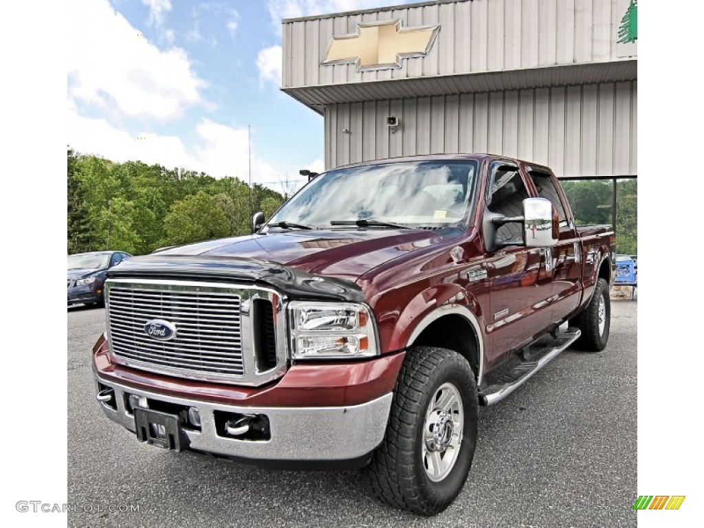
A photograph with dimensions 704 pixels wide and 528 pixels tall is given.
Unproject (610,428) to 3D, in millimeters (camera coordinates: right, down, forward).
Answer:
(1806, 1152, 3705)

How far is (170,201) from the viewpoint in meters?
78.4

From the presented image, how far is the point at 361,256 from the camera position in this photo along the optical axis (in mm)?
2520

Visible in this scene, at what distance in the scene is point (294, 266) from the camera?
2336 mm

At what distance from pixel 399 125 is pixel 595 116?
13.7ft

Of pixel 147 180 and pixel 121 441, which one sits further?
pixel 147 180

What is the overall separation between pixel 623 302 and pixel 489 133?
455 centimetres

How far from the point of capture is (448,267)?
9.18 ft

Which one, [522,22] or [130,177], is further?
[130,177]

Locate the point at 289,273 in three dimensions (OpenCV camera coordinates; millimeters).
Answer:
(-269, 43, 2268)

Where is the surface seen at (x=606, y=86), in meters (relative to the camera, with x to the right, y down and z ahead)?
(5.29, -3.69, 11.03)

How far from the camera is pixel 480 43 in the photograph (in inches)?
422

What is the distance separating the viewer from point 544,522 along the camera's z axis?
8.21 feet

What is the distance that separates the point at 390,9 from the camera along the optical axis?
37.4ft

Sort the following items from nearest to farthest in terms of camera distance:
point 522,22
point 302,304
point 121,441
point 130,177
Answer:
point 302,304 < point 121,441 < point 522,22 < point 130,177

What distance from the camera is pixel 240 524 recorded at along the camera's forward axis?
8.36ft

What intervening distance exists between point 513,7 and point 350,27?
11.2ft

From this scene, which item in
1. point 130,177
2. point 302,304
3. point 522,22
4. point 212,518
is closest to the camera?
point 302,304

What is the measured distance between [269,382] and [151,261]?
946mm

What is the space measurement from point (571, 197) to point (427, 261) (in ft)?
32.5

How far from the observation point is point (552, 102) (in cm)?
1133

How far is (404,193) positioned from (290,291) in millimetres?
1632

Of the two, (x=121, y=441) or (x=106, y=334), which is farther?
(x=121, y=441)
